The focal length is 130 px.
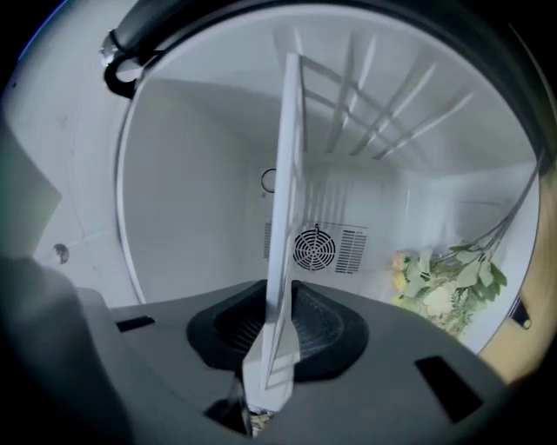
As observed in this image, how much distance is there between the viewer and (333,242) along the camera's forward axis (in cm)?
23.5

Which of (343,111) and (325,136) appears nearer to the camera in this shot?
(343,111)

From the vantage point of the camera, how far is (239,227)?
23.4cm

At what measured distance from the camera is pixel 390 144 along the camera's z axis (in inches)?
5.02

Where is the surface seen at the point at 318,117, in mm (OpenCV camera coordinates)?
(41, -104, 112)

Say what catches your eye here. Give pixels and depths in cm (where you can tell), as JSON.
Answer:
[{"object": "shelf", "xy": [288, 175]}, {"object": "round fan vent", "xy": [315, 249], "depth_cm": 24.0}]

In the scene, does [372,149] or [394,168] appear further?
[394,168]

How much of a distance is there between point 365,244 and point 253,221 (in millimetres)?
223

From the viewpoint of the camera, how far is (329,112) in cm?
10.0

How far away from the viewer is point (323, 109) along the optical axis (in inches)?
3.79

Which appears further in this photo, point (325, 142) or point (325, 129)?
point (325, 142)

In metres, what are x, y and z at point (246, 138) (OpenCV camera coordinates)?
(-0.048, -0.123, 0.179)

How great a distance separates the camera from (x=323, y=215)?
0.230 m

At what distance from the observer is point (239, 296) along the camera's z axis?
0.235 ft

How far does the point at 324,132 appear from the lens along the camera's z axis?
0.139 m

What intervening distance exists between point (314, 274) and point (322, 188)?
0.168m

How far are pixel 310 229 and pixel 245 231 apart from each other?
0.123 m

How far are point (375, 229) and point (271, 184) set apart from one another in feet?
0.709
